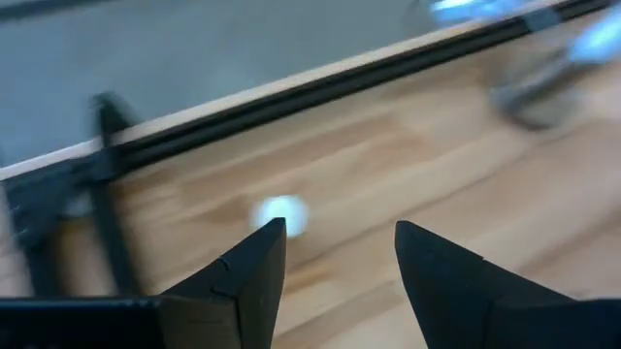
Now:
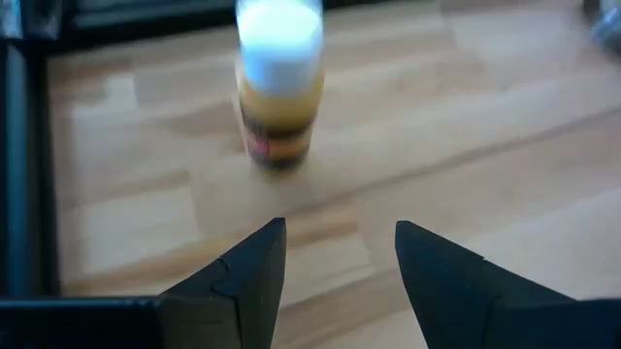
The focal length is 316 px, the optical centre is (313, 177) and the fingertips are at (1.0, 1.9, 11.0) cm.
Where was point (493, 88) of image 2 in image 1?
[426, 157]
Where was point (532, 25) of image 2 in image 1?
[451, 101]
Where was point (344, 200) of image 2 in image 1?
[322, 256]
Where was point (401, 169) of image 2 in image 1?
[360, 229]
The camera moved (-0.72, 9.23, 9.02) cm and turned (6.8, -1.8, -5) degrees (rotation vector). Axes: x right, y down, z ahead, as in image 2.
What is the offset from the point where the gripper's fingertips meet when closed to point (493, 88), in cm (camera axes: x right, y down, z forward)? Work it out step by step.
Match in image 1: (426, 157)
Lens distortion: small
Without the rotation = (426, 157) rotated by (-6.8, 1.8, 5) degrees = (437, 205)
Disparity in y = 205 - 88 = 117 px
Pixels from centre = 205 - 177 = 28 px
Depth = (focal length × move down - pixels from centre × move ahead) / disparity = (316 × 9.23 - 28 × 9.02) / 117 = (2916.68 - 252.56) / 117 = 2664.12 / 117 = 22.8 cm
Right of the camera ≈ 13.2 cm
Down from the camera ≈ -6.5 cm
From the fingertips = (right, down, depth) - fingertips = (13.2, -6.5, 22.8) - (1.0, 1.9, 11.0) = (12.2, -8.4, 11.8) cm
Between the fingers? no
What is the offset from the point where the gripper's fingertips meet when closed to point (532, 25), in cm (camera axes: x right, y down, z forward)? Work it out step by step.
Match in image 1: (451, 101)
Lens distortion: small
Without the rotation = (451, 101) rotated by (-6.8, 1.8, 5) degrees = (465, 151)
Disparity in y = 151 - 25 = 126 px
Pixels from centre = 151 - 177 = -26 px
Depth = (focal length × move down - pixels from centre × move ahead) / disparity = (316 × 9.23 - (-26) × 9.02) / 126 = (2916.68 - (-234.52)) / 126 = 3151.2 / 126 = 25.0 cm
Right of the camera ≈ 17.6 cm
Down from the camera ≈ -12.3 cm
From the fingertips = (right, down, depth) - fingertips = (17.6, -12.3, 25.0) - (1.0, 1.9, 11.0) = (16.6, -14.2, 14.0) cm
Between the fingers? no
